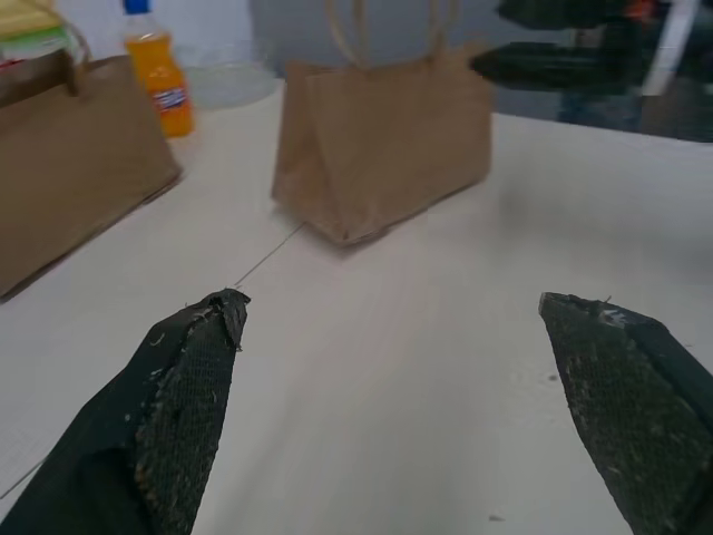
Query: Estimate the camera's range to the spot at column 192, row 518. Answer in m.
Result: In this image, the depth of the spot at column 192, row 518 is roughly 0.073 m.
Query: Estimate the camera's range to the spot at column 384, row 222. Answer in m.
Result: In this image, the depth of the spot at column 384, row 222 is roughly 0.383 m.
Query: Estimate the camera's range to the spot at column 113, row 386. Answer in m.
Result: In this image, the depth of the spot at column 113, row 386 is roughly 0.065 m.
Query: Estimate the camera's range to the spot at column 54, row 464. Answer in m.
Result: In this image, the depth of the spot at column 54, row 464 is roughly 0.056 m.
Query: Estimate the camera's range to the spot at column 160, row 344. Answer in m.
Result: In this image, the depth of the spot at column 160, row 344 is roughly 0.072 m.
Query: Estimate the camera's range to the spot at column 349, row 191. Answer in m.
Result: In this image, the depth of the spot at column 349, row 191 is roughly 0.349 m.
